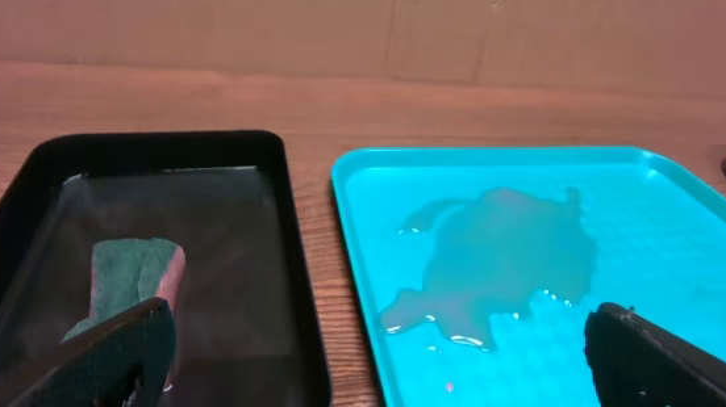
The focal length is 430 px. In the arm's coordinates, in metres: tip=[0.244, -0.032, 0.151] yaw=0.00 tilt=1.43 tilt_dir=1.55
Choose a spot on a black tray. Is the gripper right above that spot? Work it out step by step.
Black tray: pixel (186, 188)
Spot straight below the gripper: below the image
Offset right in the image ≈ -0.145 m
Offset up in the image ≈ 0.234 m
Image right, in the arm's axes = (cos(yaw), sin(yaw)) = (cos(0.00), sin(0.00)) = (1.000, 0.000)
Image up, in the arm's axes = (-sin(yaw), cos(yaw)) = (0.000, 1.000)
Move = offset right × image right + offset up × image up = -0.145 × (1.000, 0.000) + 0.234 × (0.000, 1.000) = (-0.145, 0.234) m
New position = tip + move = (0.244, -0.032) + (-0.145, 0.234) = (0.099, 0.202) m
Length of the move = √((-0.145)² + 0.234²) = 0.275 m
Lined up (within 0.02 m)? 0.275 ≥ 0.02, so no
